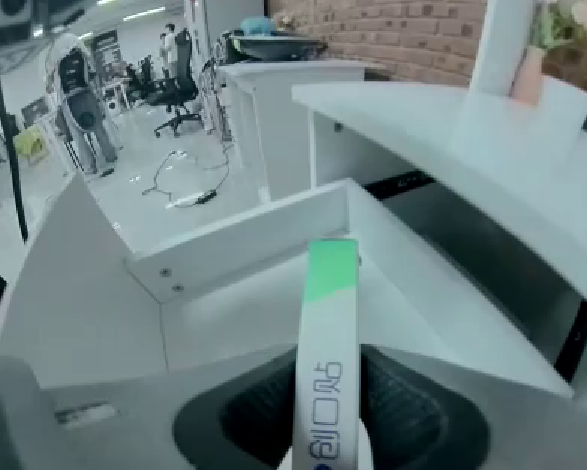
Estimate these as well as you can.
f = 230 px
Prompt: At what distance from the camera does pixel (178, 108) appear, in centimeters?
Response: I'd estimate 274.8 centimeters.

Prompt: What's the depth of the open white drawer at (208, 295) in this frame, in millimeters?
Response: Roughly 279 millimeters.

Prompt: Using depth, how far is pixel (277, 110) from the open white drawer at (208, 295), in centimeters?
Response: 74.0 centimeters

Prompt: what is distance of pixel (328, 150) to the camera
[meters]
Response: 0.287 meters.

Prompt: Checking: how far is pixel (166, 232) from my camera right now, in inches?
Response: Somewhere near 51.3 inches.

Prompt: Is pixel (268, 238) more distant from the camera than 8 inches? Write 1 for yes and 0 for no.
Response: 1

